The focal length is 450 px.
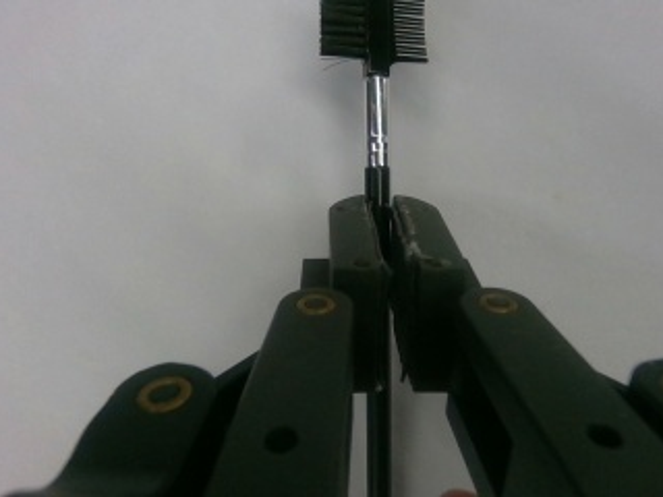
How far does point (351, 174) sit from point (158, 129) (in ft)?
0.182

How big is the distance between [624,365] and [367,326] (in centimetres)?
7.4

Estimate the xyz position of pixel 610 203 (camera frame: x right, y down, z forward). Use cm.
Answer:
(7.0, -1.1, 11.1)

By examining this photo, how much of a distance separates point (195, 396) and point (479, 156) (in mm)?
91

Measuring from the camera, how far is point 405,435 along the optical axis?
0.361 feet

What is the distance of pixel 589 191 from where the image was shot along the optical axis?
0.366 feet

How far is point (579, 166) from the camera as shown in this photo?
4.42 inches

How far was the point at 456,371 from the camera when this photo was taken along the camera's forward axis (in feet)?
0.249

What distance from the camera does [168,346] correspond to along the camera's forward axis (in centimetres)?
12.1

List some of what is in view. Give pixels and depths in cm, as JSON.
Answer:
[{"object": "silver metal ferrule", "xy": [378, 119], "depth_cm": 10.0}]

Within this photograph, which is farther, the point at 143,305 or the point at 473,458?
the point at 143,305

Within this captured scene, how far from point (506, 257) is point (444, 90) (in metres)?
0.047

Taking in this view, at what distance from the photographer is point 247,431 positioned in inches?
2.00

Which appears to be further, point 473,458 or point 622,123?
point 622,123

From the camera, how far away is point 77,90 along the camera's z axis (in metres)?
0.130

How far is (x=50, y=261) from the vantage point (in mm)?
127

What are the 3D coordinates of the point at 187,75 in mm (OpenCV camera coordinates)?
(-40, -48, 126)
